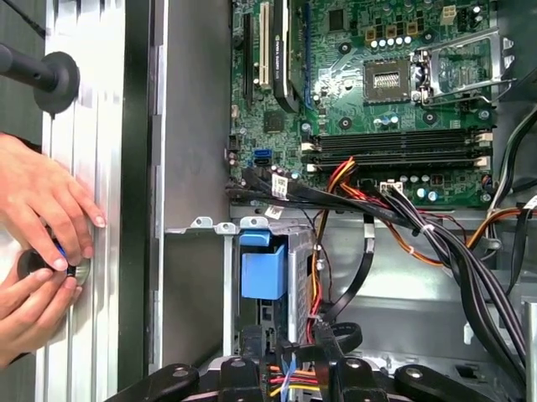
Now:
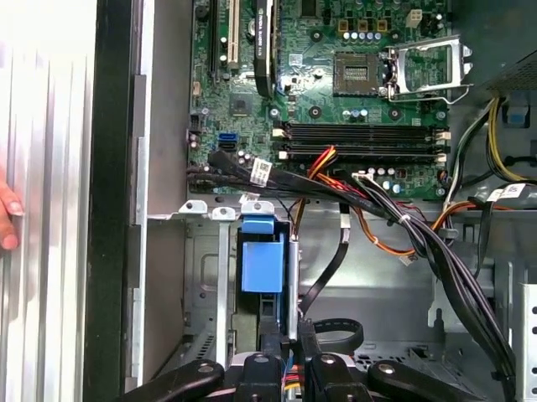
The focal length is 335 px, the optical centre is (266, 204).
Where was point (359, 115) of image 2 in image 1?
[390, 123]
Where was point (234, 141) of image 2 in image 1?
[268, 156]
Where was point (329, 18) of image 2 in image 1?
[357, 29]
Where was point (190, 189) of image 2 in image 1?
[231, 202]
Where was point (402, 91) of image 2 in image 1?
[436, 94]
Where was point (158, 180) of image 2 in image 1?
[192, 197]
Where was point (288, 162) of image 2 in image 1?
[319, 174]
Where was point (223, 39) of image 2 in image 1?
[256, 64]
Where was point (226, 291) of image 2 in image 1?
[230, 297]
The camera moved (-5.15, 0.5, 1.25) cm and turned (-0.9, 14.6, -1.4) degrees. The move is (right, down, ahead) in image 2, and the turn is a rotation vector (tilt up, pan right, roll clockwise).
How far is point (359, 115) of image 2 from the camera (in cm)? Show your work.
In image 1: (390, 123)
Lens distortion: small
Corrected for the turn = (390, 123) rotated by (0.9, -14.6, 1.4) degrees = (302, 124)
Parallax in x = 302 − 359 = -57 px
Pixels from centre = 302 − 266 = 36 px
Depth = (focal length × move right − pixels from centre × move ahead) / parallax = (335 × (-5.15) − 36 × 1.25) / (-57) = (-1725.25 − 45) / (-57) = -1770.25 / (-57) = 31.1 cm
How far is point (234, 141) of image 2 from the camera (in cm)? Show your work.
In image 1: (268, 156)
Lens distortion: small
Corrected for the turn = (268, 156) rotated by (0.9, -14.6, 1.4) degrees = (182, 148)
Parallax in x = 182 − 234 = -52 px
Pixels from centre = 182 − 266 = -84 px
Depth = (focal length × move right − pixels from centre × move ahead) / parallax = (335 × (-5.15) − (-84) × 1.25) / (-52) = (-1725.25 − (-105)) / (-52) = -1620.25 / (-52) = 31.2 cm
